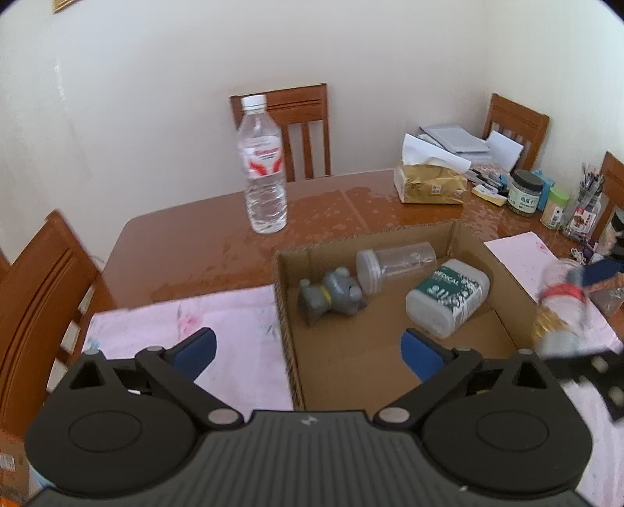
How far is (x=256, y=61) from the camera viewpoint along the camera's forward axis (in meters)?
0.93

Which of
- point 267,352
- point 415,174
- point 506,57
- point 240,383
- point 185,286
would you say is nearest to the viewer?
point 240,383

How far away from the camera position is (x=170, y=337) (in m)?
0.32

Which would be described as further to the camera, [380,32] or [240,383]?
[380,32]

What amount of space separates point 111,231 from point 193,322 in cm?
125.3

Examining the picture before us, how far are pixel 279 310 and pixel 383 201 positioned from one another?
35.8cm

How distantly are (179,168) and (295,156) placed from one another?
0.51m

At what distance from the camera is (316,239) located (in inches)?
18.03

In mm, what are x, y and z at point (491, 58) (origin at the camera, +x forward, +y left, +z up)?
(1003, -949, 1059)

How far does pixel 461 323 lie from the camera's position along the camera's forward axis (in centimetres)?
27.4

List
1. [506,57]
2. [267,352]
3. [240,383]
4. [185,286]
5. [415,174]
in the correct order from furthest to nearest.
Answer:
1. [506,57]
2. [415,174]
3. [185,286]
4. [267,352]
5. [240,383]

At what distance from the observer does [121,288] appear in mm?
402

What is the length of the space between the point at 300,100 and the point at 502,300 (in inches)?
40.90

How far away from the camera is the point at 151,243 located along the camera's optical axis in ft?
1.59

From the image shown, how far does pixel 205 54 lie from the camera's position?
2.819 feet

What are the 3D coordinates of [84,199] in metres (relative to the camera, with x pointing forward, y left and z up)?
(1.078, 1.095, 0.306)

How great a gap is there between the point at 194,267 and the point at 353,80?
1.06m

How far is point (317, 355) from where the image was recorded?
0.943 ft

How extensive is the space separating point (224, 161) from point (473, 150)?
3.466ft

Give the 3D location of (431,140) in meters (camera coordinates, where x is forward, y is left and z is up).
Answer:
(1.110, -0.531, 0.529)

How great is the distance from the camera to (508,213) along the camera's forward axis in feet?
1.59

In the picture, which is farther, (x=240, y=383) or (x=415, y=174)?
(x=415, y=174)
